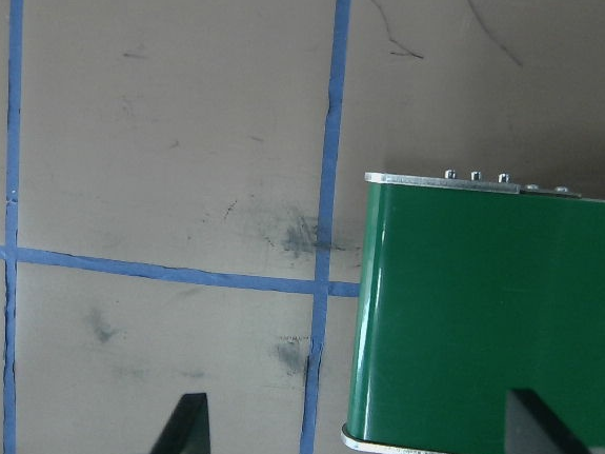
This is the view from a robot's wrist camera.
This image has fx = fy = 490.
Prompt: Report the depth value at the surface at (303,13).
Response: 33.3 cm

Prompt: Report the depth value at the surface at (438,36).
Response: 32.2 cm

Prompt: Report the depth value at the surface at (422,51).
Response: 32.4 cm

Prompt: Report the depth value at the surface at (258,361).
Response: 36.3 cm

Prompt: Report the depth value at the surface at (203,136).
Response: 35.2 cm

